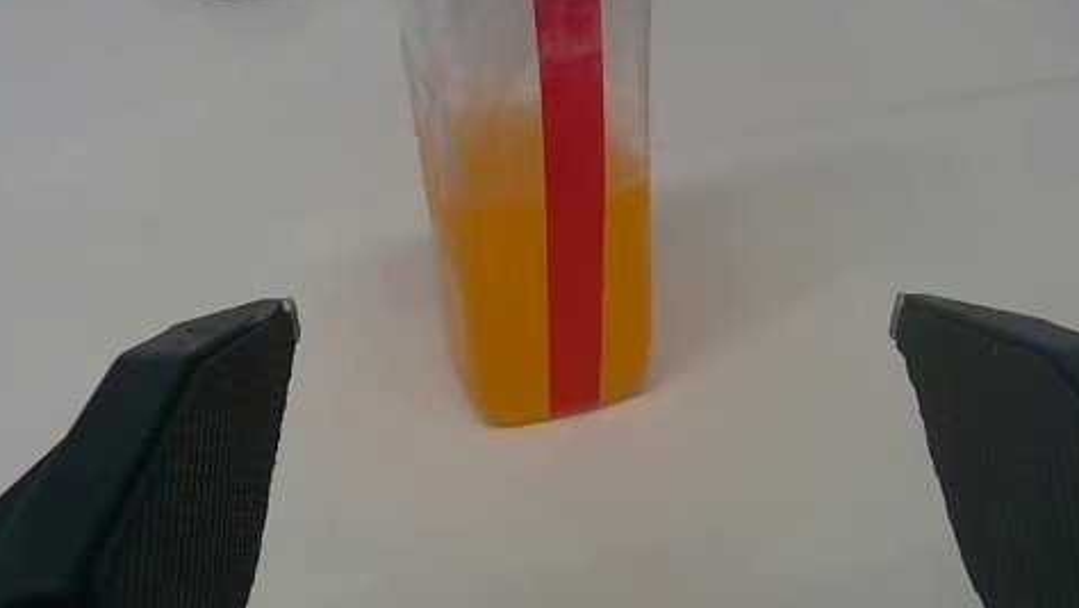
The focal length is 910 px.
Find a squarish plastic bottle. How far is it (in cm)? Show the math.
Position in the image: (524, 64)
Edge pixels: (405, 64), (648, 57)
Size in the image = √((648 − 405)² + (64 − 57)²) = 243 px
Physical size ≈ 4.7 cm
Distance from the camera = focal length × physical size ÷ size in the image = 910 × 4.7 ÷ 243 = 17.6 cm
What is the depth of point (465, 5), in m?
0.162
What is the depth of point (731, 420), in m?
0.199
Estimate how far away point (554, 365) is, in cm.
19.8
